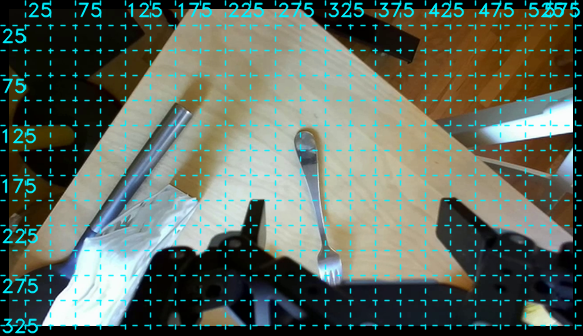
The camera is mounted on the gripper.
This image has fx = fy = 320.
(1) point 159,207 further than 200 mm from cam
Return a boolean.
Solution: True
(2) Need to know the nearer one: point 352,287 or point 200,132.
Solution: Point 352,287.
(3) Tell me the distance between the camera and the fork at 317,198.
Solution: 397 mm.
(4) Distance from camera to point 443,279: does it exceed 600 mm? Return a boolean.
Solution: False
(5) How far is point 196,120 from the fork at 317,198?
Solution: 173 mm.
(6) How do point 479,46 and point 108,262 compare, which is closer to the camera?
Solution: Point 108,262.
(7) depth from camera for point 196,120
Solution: 379 mm.
